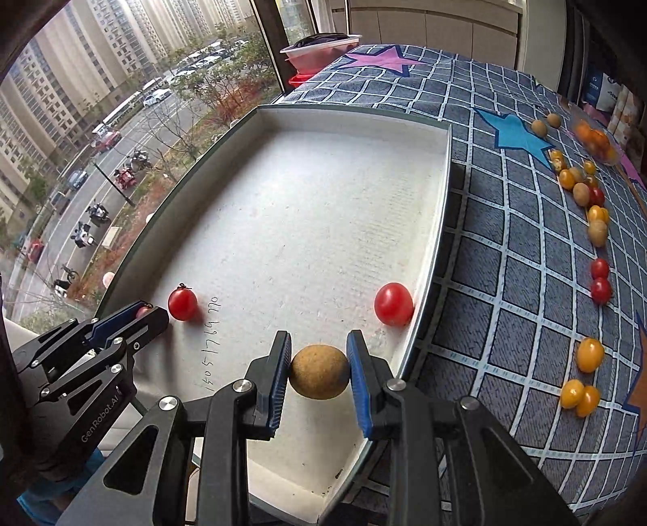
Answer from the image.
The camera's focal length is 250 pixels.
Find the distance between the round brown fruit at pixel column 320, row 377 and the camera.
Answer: That's 0.097m.
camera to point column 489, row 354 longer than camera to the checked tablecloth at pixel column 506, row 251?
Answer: no
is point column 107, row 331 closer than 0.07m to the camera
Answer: no
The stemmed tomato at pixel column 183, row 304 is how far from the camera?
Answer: 0.149m or so.
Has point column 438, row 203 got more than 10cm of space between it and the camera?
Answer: yes
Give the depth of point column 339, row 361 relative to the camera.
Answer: Depth: 0.101m.
